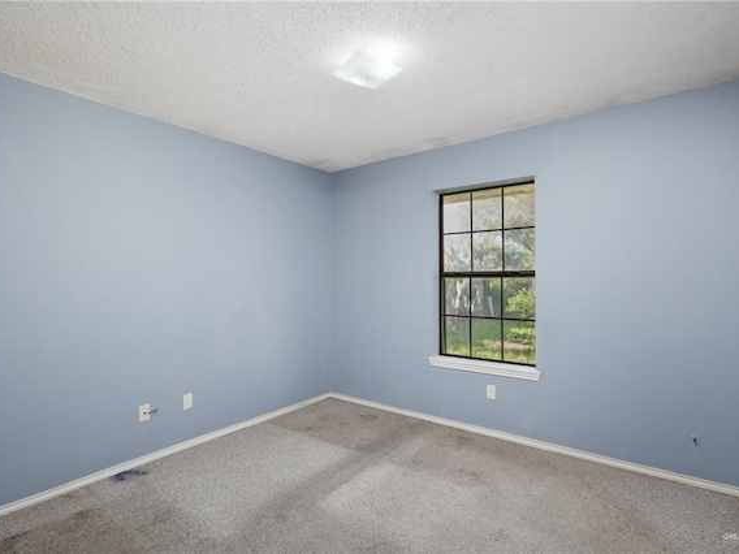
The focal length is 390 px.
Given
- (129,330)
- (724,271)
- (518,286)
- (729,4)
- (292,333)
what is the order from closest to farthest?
1. (729,4)
2. (724,271)
3. (129,330)
4. (518,286)
5. (292,333)

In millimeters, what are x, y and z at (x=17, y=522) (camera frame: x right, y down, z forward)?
(-1915, 1337, 2162)

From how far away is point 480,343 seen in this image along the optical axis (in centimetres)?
348

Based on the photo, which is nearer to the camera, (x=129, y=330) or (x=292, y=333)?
(x=129, y=330)

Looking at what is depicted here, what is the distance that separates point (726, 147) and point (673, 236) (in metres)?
0.59

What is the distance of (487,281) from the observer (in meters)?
3.46

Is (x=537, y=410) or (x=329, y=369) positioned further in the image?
(x=329, y=369)

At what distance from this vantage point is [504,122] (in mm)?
2983

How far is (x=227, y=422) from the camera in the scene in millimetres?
3381

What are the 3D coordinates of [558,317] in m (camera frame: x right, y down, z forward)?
(1.46, 0.32, 2.92)

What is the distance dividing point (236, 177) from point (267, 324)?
1395 mm

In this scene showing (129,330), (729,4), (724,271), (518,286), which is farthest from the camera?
(518,286)

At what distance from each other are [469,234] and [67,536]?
3393 mm

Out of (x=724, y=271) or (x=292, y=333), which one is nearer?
(x=724, y=271)

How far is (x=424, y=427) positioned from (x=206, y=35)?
3214mm

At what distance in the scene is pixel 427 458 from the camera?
111 inches

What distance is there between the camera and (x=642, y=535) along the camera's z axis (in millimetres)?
1917

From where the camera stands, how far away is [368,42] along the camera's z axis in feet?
6.45

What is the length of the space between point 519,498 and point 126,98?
3555 mm

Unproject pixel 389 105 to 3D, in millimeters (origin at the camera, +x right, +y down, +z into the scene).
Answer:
(146, -1206, 2712)

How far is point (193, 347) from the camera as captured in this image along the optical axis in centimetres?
317

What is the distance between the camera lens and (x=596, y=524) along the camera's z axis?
6.58 feet

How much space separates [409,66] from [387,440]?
2716 millimetres
